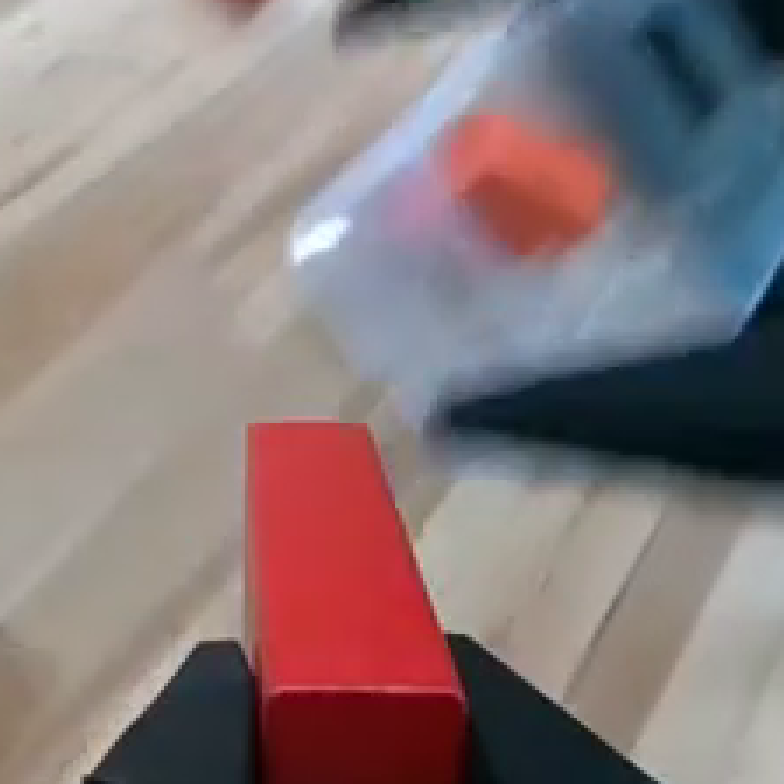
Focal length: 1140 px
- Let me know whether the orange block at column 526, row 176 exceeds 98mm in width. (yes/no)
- No.
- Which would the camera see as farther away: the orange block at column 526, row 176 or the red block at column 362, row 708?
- The orange block is more distant.
